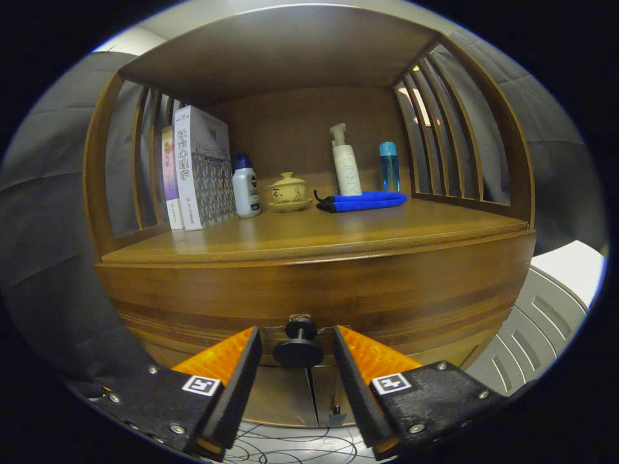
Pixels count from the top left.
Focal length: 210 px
sensor-to-spot at (162, 281) distance	159 millimetres
the spot at (354, 107) distance to camera	440 millimetres
the spot at (197, 290) depth (from camera)	158 millimetres
the spot at (417, 275) camera range	150 millimetres
viewer distance to the spot at (248, 231)	242 millimetres
range to the spot at (193, 138)	279 millimetres
